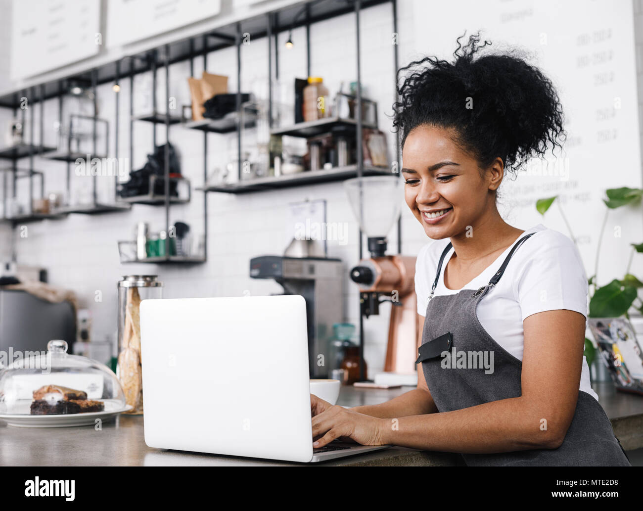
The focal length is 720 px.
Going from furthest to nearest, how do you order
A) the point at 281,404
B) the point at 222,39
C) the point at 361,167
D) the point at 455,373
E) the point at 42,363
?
the point at 222,39, the point at 361,167, the point at 42,363, the point at 455,373, the point at 281,404

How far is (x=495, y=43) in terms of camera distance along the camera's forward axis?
288cm

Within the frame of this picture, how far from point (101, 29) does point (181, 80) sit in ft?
2.55

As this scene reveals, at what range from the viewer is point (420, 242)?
3254 mm

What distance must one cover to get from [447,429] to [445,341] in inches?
7.8

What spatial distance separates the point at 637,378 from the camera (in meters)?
2.06

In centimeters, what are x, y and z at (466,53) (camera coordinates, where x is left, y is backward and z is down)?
(-29, -142, -40)

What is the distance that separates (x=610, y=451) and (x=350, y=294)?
7.61 ft

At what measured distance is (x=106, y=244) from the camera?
475 cm

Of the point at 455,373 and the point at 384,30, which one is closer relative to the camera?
the point at 455,373

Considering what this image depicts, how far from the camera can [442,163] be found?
4.28 ft

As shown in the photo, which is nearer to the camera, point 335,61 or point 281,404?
point 281,404

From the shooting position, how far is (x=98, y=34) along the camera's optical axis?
466 cm

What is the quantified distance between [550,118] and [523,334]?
0.44 m

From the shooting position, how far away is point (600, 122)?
268 cm

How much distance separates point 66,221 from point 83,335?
96 centimetres

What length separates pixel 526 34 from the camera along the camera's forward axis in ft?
9.45

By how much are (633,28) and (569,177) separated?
1.88 ft

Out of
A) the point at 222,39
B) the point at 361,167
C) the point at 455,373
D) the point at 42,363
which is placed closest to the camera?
the point at 455,373

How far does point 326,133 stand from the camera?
3.45 metres

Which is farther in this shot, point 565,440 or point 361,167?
point 361,167

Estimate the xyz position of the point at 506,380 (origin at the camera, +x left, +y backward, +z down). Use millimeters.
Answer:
(-318, -1233, 214)

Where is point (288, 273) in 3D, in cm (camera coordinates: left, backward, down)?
(14, -301, 8)
